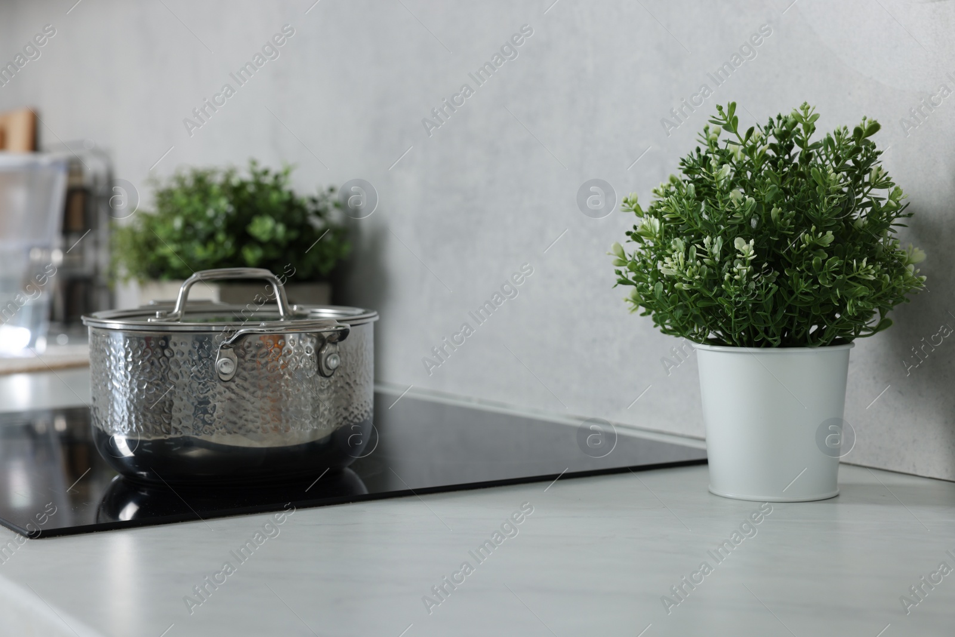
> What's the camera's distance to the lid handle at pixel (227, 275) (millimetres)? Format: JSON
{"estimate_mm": 1078}
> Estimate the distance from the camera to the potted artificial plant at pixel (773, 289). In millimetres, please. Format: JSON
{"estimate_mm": 1009}
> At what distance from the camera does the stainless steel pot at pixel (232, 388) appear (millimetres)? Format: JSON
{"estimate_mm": 1029}
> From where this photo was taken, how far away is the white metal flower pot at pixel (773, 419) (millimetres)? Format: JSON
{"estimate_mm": 1031}
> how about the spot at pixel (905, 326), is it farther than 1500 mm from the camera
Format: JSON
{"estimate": false}
